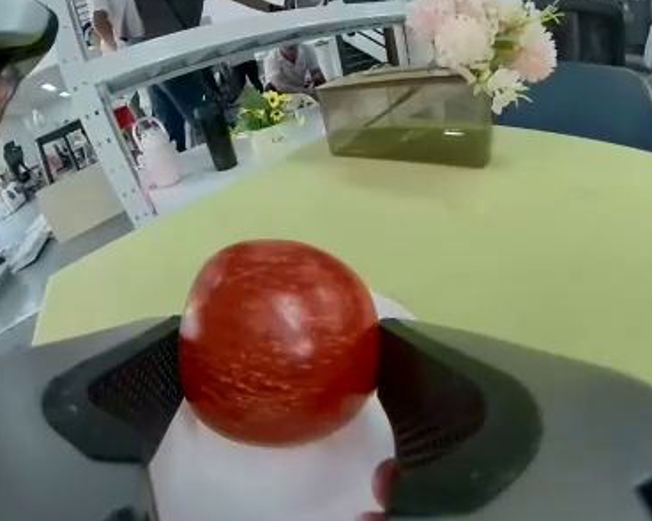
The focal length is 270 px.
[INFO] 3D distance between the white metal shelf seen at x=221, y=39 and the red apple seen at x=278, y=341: 64.8 centimeters
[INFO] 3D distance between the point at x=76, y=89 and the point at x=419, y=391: 64.4 centimeters
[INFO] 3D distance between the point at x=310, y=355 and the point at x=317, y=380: 0.9 centimeters
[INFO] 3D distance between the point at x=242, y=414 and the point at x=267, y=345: 2.7 centimeters
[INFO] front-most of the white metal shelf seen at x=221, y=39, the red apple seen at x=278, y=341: the red apple
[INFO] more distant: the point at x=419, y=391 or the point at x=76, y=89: the point at x=76, y=89
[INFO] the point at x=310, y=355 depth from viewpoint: 8.0 centimeters
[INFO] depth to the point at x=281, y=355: 7.8 centimeters
